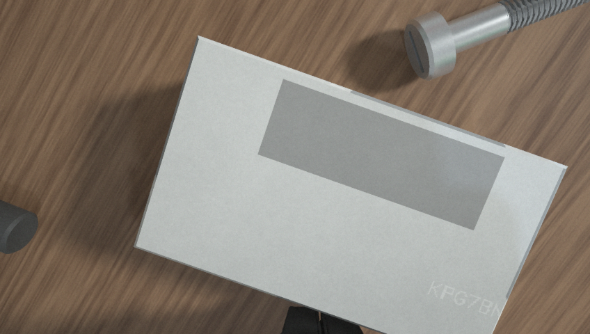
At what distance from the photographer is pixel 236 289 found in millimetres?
128

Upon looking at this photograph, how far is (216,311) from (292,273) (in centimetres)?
6.2

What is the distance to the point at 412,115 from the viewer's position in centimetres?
7.7

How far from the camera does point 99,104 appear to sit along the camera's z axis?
0.400 feet

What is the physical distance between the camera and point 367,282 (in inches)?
3.21

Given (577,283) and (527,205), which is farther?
(577,283)

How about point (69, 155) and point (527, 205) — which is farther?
point (69, 155)

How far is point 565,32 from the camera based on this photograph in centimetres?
11.4

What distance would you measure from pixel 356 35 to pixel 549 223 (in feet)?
0.301

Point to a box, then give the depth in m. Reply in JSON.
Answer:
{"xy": [341, 199], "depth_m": 0.079}

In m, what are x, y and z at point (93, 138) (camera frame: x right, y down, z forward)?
(-0.070, -0.010, 0.123)

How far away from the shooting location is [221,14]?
11.7 centimetres

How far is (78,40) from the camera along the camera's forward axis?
0.120 metres

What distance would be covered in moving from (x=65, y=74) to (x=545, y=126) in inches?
6.43

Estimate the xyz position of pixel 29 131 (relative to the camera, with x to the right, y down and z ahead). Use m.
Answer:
(-0.093, -0.013, 0.124)

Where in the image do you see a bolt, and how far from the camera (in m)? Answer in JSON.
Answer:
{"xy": [471, 31], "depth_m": 0.102}

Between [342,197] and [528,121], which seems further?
[528,121]

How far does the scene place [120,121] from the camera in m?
0.122
